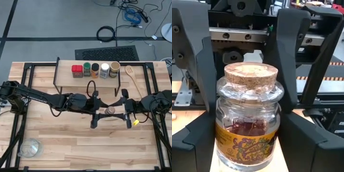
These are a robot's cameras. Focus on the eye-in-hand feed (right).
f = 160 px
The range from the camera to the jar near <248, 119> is 79mm.
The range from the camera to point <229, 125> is 79mm.
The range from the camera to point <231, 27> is 138mm.
